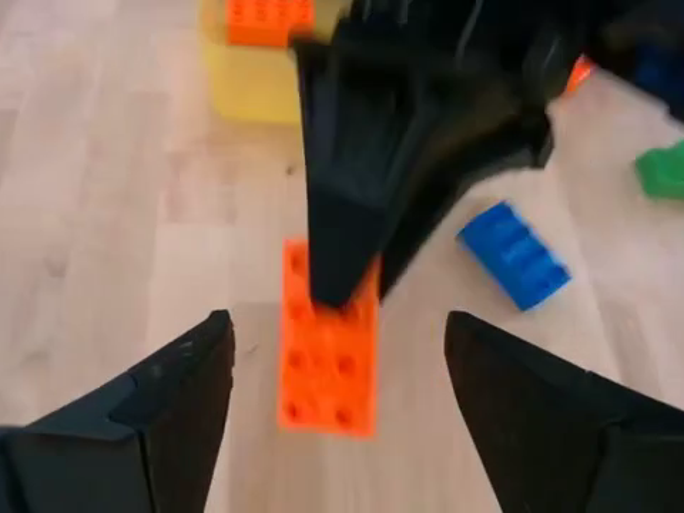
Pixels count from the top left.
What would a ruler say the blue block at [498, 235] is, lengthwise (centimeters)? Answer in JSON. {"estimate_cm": 6.2}
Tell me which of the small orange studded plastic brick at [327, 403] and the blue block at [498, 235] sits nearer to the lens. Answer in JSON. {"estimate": "small orange studded plastic brick"}
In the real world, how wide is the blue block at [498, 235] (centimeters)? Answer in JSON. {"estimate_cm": 3.5}
